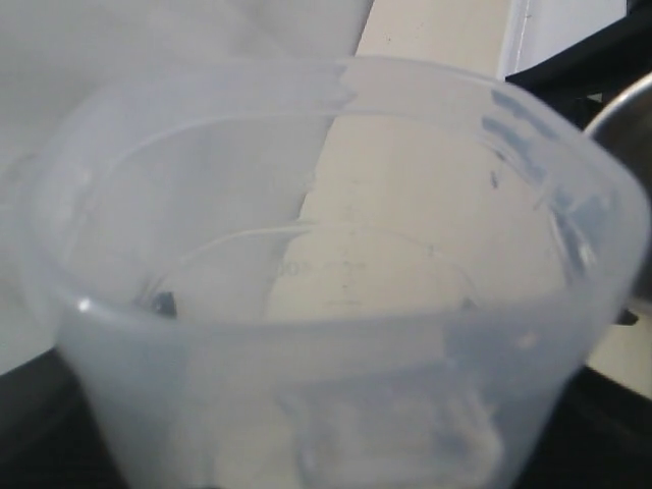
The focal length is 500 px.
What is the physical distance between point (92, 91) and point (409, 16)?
0.28 metres

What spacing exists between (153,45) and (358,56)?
197 mm

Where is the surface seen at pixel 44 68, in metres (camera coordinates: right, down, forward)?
(-0.207, -0.113, 0.375)

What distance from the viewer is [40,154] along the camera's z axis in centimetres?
37.2

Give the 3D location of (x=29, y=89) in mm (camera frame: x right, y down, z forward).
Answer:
(-214, -96, 369)

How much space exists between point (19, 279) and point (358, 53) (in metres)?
0.36

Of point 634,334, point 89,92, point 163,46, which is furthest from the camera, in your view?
point 163,46

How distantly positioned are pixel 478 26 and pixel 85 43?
29.8cm

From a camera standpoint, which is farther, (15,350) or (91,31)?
(91,31)

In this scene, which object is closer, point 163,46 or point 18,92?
point 18,92

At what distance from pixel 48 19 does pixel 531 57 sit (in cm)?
34.4

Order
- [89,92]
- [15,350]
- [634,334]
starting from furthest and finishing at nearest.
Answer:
[89,92], [15,350], [634,334]

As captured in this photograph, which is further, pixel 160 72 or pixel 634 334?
pixel 160 72

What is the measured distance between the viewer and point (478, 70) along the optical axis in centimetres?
34.1

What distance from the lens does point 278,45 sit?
487 millimetres

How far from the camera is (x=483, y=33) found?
35.6cm

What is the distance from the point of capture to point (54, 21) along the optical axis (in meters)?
0.38

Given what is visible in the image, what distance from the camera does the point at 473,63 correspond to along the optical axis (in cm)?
35.0

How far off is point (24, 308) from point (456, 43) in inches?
14.34

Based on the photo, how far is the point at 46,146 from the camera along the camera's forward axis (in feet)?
1.23

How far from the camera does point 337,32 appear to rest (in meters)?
0.53

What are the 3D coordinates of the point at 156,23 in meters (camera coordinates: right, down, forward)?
(-0.141, -0.166, 0.424)

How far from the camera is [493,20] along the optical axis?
1.156ft
